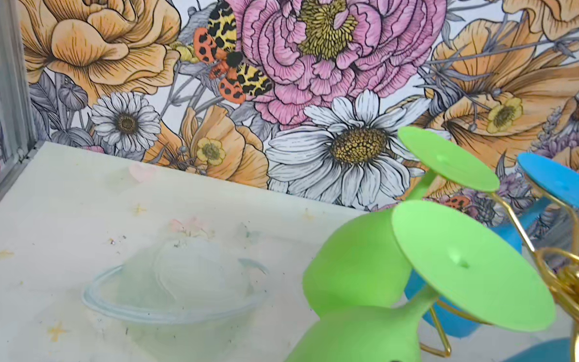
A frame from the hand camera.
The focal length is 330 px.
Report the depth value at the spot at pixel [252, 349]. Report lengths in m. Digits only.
0.418
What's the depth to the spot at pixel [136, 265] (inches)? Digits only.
17.2
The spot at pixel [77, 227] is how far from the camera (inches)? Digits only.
17.3
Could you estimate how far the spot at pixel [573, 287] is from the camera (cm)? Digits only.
23.2
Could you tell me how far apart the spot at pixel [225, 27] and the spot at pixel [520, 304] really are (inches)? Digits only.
19.4
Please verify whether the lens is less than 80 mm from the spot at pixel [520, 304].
No
